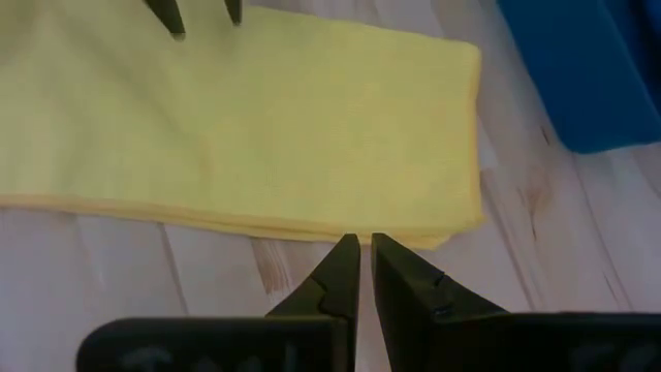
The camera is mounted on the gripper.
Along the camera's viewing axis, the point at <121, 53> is 21.3 centimetres out.
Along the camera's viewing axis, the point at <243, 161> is 20.7 centimetres out.
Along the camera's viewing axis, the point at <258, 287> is 19.0 centimetres out.
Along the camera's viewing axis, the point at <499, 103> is 24.4 centimetres out.
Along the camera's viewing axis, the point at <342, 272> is 7.6 centimetres out.
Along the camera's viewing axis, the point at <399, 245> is 9.4 centimetres out.
